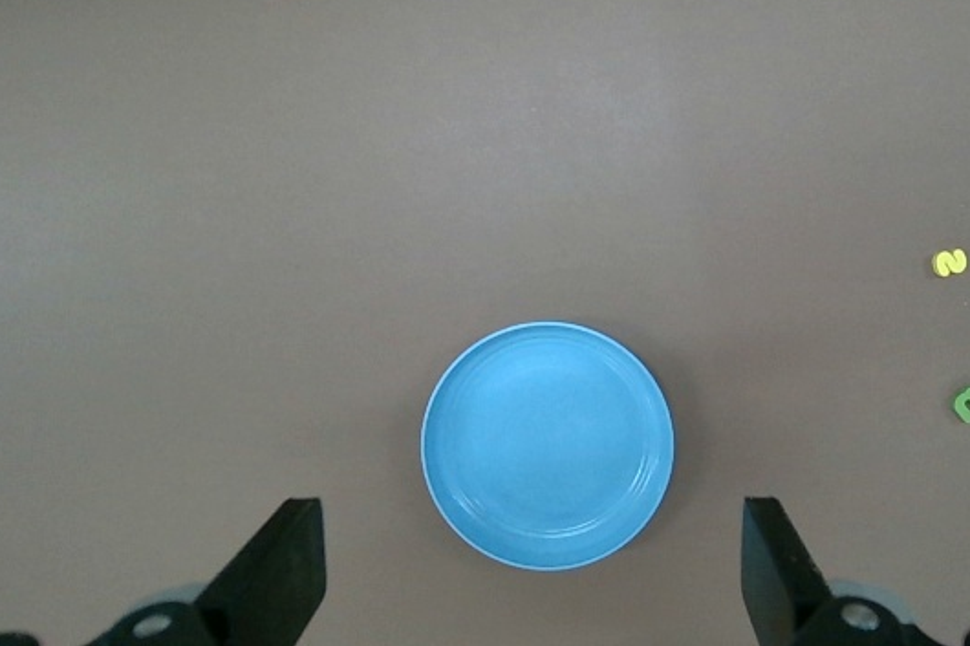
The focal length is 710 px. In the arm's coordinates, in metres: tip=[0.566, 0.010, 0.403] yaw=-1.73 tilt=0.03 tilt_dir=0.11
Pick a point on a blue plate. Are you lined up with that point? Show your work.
Blue plate: pixel (548, 423)
Where the gripper would land: (573, 293)
Error right in the image ≈ -0.022 m
Error up in the image ≈ -0.104 m
Image right, in the arm's axes = (cos(yaw), sin(yaw)) = (cos(-1.73), sin(-1.73)) = (-0.159, -0.987)
Image up, in the arm's axes = (-sin(yaw), cos(yaw)) = (0.987, -0.159)
Move = error right × image right + error up × image up = -0.022 × (-0.159, -0.987) + (-0.104) × (0.987, -0.159) = (-0.099, 0.038) m
Target = tip + move = (0.566, 0.010) + (-0.099, 0.038) = (0.467, 0.048) m
Length of the move = √((-0.099)² + 0.038²) = 0.106 m
Lined up (within 0.02 m)? 0.106 ≥ 0.02, so no
